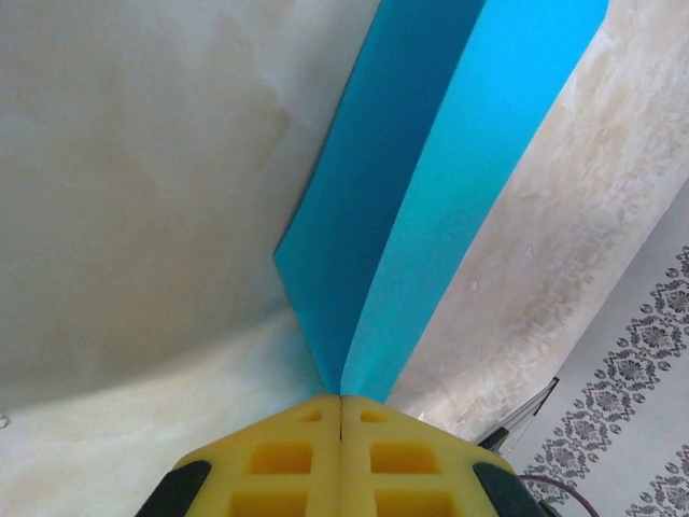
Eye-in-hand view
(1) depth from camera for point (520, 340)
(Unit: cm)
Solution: 33.0 cm.
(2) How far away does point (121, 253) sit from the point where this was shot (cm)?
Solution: 7.3 cm or so.
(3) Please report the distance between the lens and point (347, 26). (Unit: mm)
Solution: 81 mm, roughly.
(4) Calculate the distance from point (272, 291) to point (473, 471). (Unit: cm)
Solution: About 6.1 cm.
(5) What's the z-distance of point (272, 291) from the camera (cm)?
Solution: I'd estimate 10.5 cm.
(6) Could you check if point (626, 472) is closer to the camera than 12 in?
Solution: no
